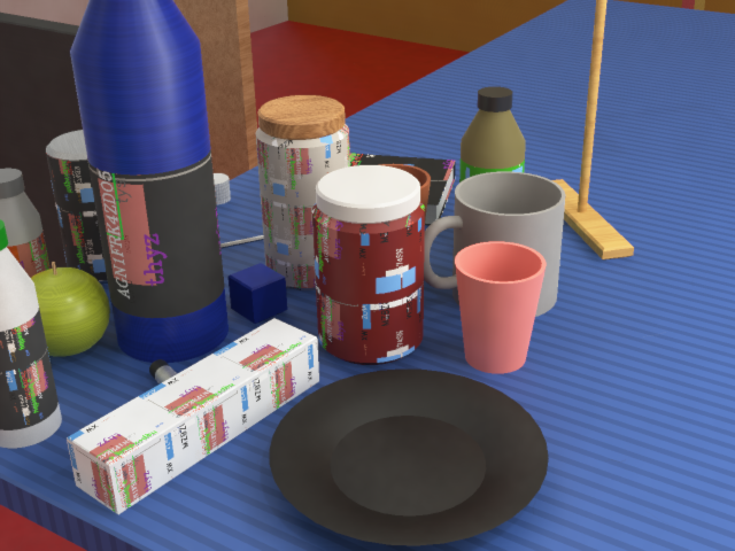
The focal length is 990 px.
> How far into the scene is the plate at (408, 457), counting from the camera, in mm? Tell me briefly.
Roughly 645 mm.
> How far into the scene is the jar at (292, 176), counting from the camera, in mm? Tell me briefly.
Roughly 794 mm.
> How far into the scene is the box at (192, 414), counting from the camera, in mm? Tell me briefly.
Roughly 632 mm.
